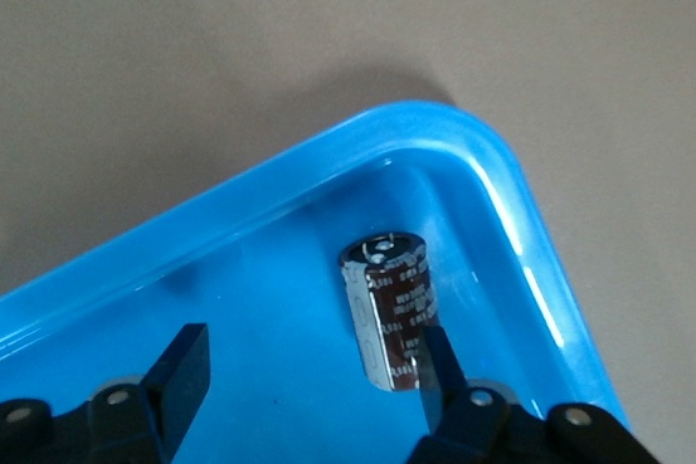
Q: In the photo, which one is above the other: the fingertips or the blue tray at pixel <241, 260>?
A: The blue tray at pixel <241, 260> appears above the fingertips in the photo.
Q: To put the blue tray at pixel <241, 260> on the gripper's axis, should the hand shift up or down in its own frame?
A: Move up.
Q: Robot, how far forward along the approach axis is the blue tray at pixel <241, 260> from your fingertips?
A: Roughly 0.017 m.
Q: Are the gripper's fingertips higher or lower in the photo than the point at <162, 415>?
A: The gripper's fingertips are higher in the photo.
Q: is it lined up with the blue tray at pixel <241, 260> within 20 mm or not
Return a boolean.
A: false
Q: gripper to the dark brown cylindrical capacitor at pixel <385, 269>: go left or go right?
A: That's right.
